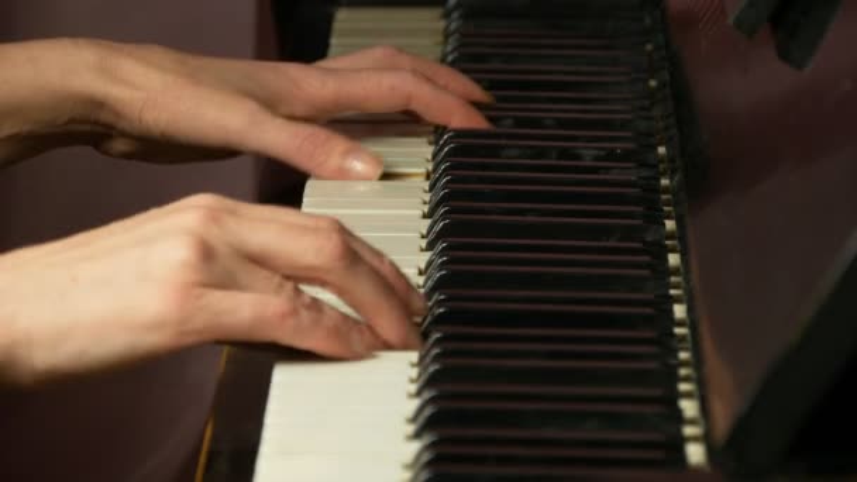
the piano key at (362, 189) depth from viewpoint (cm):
91
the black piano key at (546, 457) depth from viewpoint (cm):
75
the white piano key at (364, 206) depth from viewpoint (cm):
90
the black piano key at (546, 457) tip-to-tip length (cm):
9
